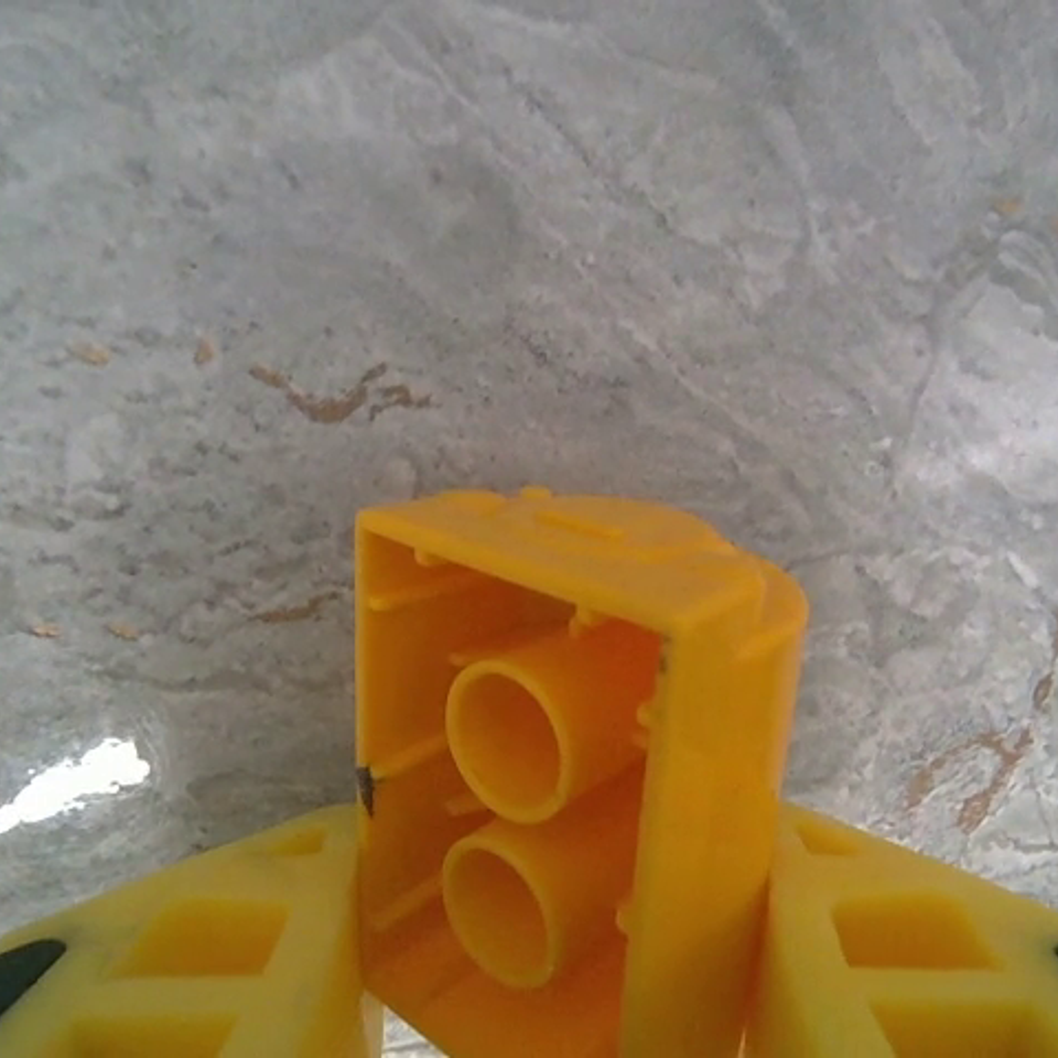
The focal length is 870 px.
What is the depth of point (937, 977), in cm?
5.7
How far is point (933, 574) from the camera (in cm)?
10.0
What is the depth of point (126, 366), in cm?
7.6
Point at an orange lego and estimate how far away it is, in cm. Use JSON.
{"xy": [578, 662], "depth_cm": 6.8}
